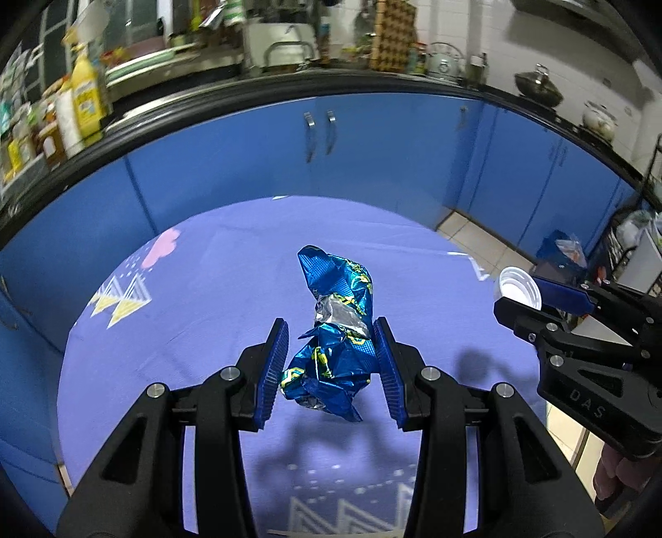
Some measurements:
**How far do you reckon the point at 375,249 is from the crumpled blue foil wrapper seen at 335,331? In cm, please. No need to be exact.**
24

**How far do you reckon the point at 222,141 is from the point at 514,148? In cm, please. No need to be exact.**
132

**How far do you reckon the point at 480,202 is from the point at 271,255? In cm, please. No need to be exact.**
140

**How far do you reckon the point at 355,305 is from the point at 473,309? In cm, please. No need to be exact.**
21

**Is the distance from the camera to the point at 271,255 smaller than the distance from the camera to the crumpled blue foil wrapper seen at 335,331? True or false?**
False

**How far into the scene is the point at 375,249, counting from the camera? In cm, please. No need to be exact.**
32

